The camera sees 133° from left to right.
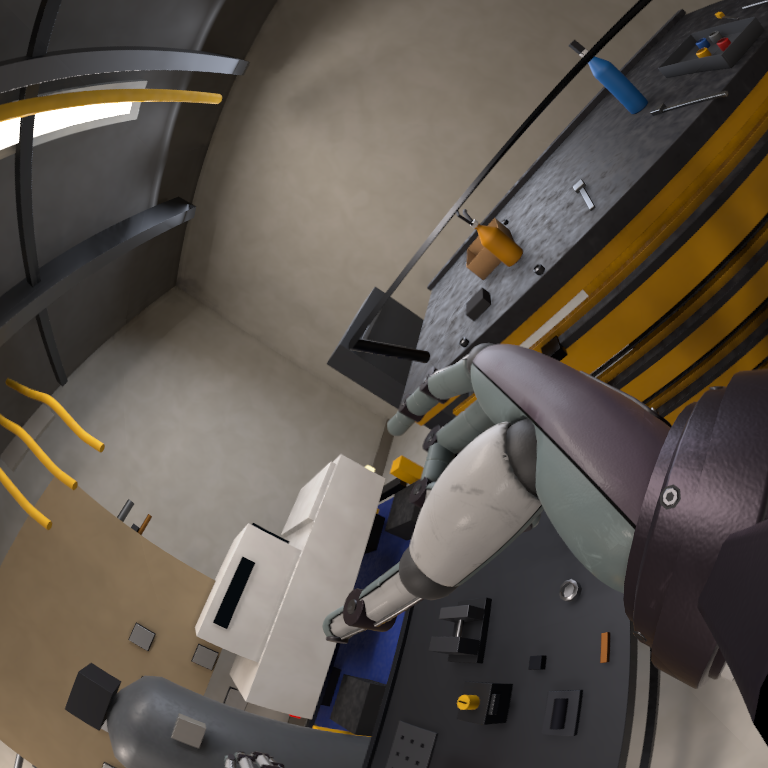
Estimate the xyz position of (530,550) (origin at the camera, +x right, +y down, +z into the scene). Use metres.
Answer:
(0.450, 0.511, 0.861)

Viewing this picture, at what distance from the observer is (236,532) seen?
323.1 cm

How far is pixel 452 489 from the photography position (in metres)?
0.085

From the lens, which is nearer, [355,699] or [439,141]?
[355,699]

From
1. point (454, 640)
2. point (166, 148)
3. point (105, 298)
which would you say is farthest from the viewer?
point (105, 298)

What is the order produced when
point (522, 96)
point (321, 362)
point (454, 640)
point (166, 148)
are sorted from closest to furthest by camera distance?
point (454, 640) → point (522, 96) → point (166, 148) → point (321, 362)

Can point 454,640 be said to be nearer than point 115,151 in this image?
Yes

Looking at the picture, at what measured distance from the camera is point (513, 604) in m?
0.775

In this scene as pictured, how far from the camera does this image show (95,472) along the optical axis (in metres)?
2.600

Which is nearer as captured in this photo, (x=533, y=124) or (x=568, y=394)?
(x=568, y=394)

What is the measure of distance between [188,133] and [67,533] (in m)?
4.077

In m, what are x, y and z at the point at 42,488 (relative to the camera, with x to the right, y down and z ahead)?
(-3.700, 1.132, 2.081)

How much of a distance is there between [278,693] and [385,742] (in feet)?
3.907

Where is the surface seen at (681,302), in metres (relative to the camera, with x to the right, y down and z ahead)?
(0.811, -0.222, 0.627)

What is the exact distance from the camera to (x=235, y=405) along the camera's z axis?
4134 millimetres

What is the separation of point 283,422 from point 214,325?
1914 millimetres

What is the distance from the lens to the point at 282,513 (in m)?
3.670

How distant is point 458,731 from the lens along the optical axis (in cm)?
55.6

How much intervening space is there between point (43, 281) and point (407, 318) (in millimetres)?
3213

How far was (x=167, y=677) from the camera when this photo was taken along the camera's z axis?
4.505 feet

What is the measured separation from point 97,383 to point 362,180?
13.206 feet

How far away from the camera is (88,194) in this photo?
1794 millimetres

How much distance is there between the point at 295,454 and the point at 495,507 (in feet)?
14.507
